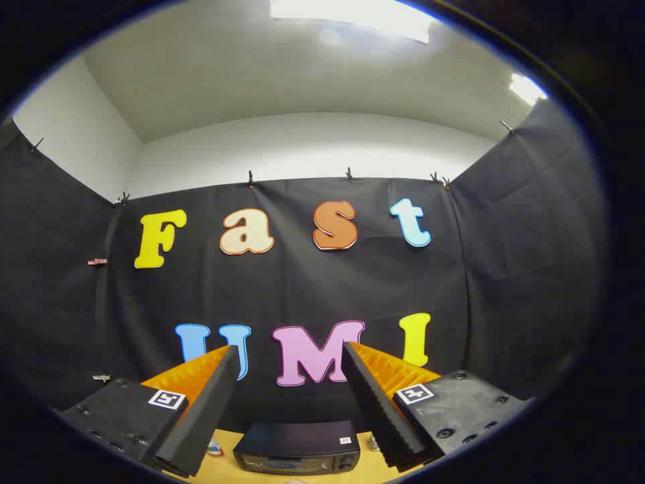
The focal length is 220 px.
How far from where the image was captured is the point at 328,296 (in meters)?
0.792

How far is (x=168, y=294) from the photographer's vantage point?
70.3cm

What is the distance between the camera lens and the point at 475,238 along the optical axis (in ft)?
2.935

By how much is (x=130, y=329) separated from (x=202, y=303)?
439 mm

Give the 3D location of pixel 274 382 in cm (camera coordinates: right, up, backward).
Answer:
(-15.2, -59.3, -62.0)

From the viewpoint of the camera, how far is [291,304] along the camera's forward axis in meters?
0.766

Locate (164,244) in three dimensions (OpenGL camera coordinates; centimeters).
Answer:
(-69.2, -1.0, -77.5)

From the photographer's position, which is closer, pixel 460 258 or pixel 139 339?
pixel 139 339

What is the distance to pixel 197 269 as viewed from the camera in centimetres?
76.6

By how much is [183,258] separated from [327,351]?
0.725 meters

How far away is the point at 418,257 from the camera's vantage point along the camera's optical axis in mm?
902

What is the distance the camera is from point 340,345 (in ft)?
2.348

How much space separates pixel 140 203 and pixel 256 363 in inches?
41.97

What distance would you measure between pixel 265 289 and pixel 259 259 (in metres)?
0.139

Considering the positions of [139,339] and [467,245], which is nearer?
[139,339]

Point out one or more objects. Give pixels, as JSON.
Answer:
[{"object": "desk", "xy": [220, 467]}, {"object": "toaster oven", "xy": [297, 447]}]

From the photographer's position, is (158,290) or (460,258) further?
(460,258)

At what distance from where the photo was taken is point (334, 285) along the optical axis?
0.813m
